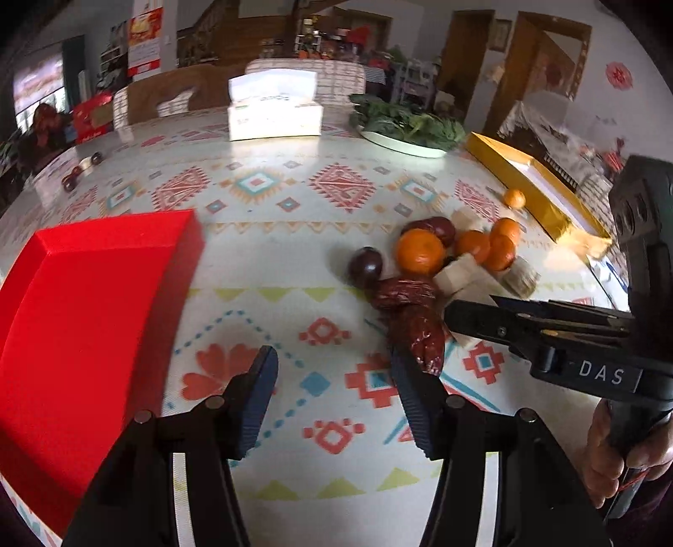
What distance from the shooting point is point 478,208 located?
0.285m

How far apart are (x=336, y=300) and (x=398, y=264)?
0.052 m

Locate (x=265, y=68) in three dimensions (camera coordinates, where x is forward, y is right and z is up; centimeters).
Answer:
(59.6, -22.5, 69.3)

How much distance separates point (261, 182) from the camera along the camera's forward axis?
0.254m

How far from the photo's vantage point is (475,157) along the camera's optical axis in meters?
0.432

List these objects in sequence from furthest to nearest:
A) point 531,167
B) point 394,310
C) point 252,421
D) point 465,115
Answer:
point 465,115 → point 531,167 → point 394,310 → point 252,421

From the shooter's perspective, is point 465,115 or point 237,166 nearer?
point 237,166

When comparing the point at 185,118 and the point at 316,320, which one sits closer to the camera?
the point at 316,320

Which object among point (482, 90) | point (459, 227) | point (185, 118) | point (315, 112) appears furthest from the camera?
point (482, 90)

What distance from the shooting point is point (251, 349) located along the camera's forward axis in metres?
0.141

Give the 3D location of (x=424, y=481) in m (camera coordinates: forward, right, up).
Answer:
(0.101, 0.047, -0.104)

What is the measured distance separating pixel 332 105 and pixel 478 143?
362mm

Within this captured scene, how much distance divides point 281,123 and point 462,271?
0.329 metres

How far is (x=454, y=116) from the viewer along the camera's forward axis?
103.17 inches

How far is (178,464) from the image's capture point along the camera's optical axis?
0.090 metres

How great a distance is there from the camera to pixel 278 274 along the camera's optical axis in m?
0.177

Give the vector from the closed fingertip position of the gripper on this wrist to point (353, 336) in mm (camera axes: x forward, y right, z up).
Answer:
(24, 11, 3)

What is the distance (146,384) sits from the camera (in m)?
0.095

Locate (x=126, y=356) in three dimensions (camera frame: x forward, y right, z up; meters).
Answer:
(0.117, -0.130, -0.045)

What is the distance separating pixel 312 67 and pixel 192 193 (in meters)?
0.740

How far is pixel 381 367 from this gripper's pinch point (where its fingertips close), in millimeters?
33

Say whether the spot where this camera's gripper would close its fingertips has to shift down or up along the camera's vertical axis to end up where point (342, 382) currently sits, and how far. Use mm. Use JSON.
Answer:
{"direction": "down", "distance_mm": 19}

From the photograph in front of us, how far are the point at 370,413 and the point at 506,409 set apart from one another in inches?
3.74

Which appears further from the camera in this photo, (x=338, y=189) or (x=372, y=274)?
(x=338, y=189)

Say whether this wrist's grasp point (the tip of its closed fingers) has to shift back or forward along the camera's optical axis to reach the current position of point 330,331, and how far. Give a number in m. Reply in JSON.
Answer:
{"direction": "forward", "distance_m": 0.024}

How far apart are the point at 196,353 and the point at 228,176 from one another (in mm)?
210

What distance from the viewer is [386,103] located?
35.9cm
